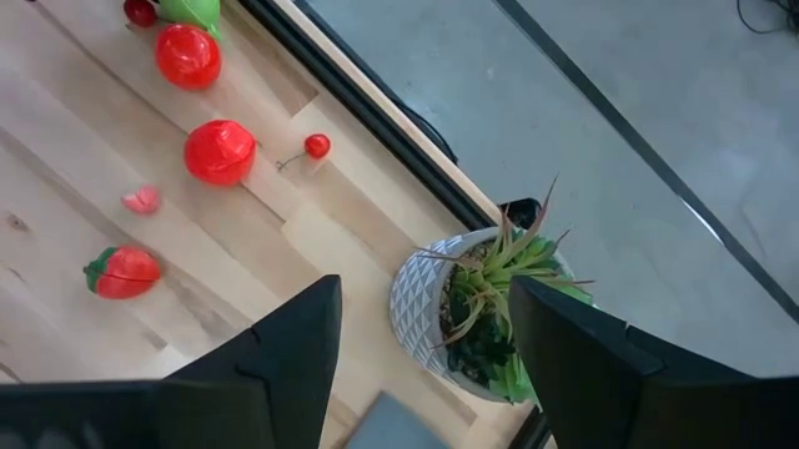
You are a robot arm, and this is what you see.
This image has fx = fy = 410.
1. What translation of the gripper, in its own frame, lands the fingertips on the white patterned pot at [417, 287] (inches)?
The TCP reaches the white patterned pot at [417, 287] after a tool-frame translation of 0.2 inches to the right, 4.2 inches down and 7.5 inches forward.
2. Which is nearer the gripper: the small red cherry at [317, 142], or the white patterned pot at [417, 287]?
Between the white patterned pot and the small red cherry at [317, 142], the end-of-arm tool is nearest to the white patterned pot.
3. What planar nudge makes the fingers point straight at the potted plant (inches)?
In the plane at right angles to the fingers, the tool must move to align with the potted plant by 1.0 inches to the right and 4.0 inches down.
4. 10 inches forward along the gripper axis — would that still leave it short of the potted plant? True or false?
false
